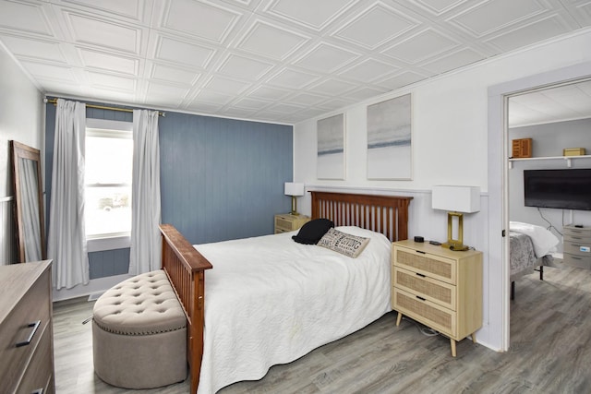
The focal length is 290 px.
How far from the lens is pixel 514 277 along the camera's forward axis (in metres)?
3.33

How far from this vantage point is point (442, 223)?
9.32 ft

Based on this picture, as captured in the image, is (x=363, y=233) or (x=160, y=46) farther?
(x=363, y=233)

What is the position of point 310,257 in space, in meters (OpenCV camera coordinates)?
(0.15, 0.61, 2.84)

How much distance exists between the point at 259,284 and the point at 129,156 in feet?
9.51

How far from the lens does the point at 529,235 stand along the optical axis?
3.72 m

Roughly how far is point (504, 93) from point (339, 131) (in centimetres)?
202

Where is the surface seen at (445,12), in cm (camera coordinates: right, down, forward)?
(91, -113, 174)

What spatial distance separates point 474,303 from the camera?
2.42 metres

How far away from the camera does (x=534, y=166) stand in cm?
531

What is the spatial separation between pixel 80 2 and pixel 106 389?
2432 millimetres

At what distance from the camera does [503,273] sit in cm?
240

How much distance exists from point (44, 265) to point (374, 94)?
3.30 m

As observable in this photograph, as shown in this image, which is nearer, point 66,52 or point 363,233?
point 66,52

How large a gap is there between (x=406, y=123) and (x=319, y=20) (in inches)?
67.5

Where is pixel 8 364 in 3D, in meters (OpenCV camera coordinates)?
(-0.95, 0.56, 0.95)

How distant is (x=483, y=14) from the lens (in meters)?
1.76

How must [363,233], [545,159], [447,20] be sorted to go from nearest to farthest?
[447,20]
[363,233]
[545,159]

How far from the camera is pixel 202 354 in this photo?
6.04 ft

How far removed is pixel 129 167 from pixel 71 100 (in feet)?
3.25

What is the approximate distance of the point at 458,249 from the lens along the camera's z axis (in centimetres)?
249

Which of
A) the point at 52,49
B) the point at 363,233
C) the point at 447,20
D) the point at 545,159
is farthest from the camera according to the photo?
the point at 545,159

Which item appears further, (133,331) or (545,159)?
(545,159)
